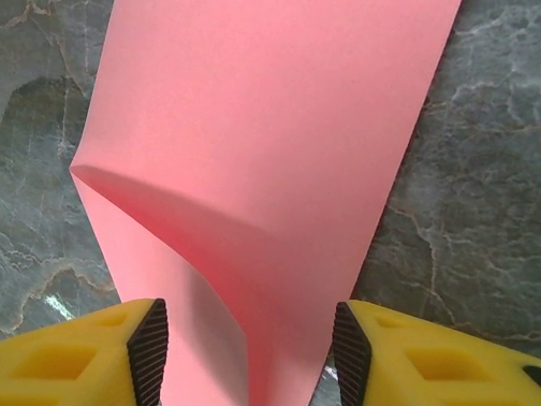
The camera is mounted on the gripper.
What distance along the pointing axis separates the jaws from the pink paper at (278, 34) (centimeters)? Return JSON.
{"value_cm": 4.2}
